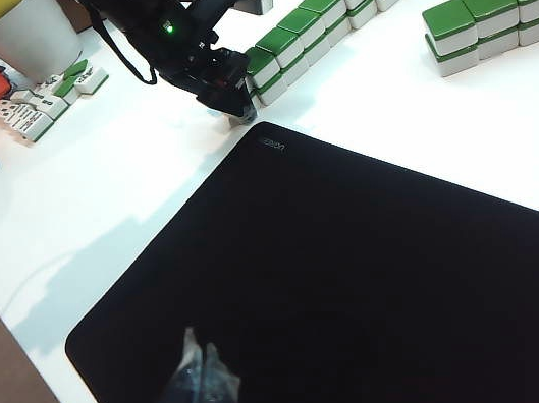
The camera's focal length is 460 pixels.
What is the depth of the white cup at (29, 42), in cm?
79.6
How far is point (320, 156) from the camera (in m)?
0.416
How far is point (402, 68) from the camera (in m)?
0.444
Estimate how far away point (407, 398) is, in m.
0.265
